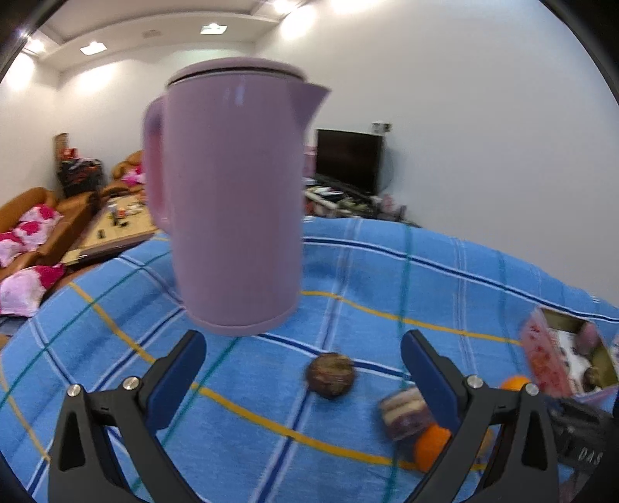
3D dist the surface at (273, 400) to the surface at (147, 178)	25.1 cm
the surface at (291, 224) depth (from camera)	19.3 cm
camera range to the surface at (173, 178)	14.8 cm
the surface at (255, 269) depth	18.7 cm
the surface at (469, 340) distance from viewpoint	20.9 cm
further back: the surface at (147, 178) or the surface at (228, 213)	The surface at (147, 178)
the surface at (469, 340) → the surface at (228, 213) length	27.3 cm
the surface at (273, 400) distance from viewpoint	15.5 cm
